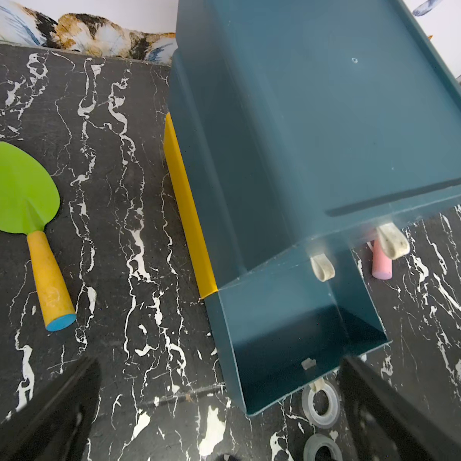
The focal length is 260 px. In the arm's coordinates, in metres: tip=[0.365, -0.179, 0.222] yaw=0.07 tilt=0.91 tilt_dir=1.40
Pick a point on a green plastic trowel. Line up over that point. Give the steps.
Green plastic trowel: at (20, 192)
Spot straight below the gripper: (165, 352)
Offset right in the image: about -0.175 m
Offset up in the image: about 0.155 m
Image right, in the arm's axes = (cos(yaw), sin(yaw)) = (cos(0.07), sin(0.07)) = (0.998, 0.070)
Image up, in the arm's axes = (-sin(yaw), cos(yaw)) = (-0.070, 0.998)
Move = offset right * image right + offset up * image up = -0.175 * (0.998, 0.070) + 0.155 * (-0.070, 0.998) = (-0.185, 0.142) m
New position = tip + move = (0.365, -0.179) + (-0.185, 0.142) = (0.180, -0.037) m
Length of the move = sqrt((-0.185)^2 + 0.142^2) = 0.233 m
Already lined up (within 0.02 m)? 0.233 >= 0.02, so no
